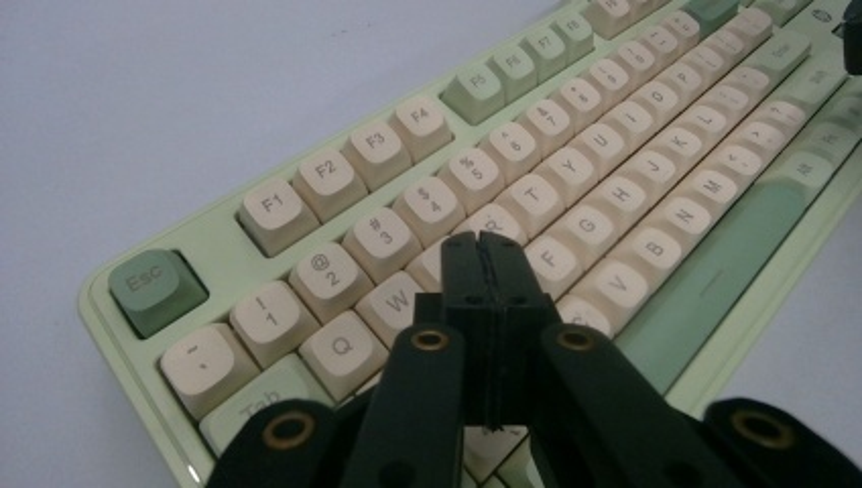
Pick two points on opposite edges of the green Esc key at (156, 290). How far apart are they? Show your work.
Real span ≈ 1.9 cm
Endpoints: (135, 257), (175, 318)
Span in pixels = √((175 - 135)² + (318 - 257)²) = 73 px
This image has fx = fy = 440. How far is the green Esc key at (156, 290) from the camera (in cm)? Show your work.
Distance = focal length · real span / span in pixels = 440 · 1.9 / 73 = 11.5 cm
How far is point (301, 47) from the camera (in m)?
0.23
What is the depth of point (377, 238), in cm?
12.8
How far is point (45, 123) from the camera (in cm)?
19.4
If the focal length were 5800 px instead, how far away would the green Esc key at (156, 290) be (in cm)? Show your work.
Distance = focal length · real span / span in pixels = 5800 · 1.9 / 73 = 151.0 cm
